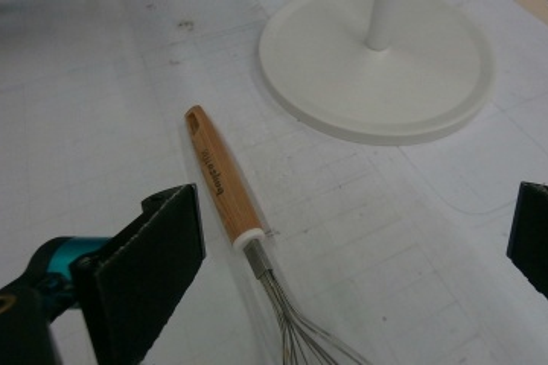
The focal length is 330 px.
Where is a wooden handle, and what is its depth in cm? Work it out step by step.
Position in the image: (226, 187)
Edges: (205, 182), (236, 169)
Size in pixels = sqrt((236 - 205)^2 + (182 - 169)^2) = 34 px
True size: about 2.1 cm
Depth = focal length * true size / size in pixels = 330 * 2.1 / 34 = 20.4 cm
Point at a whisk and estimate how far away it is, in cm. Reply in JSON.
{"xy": [311, 345], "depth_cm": 17.5}
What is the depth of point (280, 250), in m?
0.202
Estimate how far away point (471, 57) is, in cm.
29.0
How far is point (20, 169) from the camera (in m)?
0.228
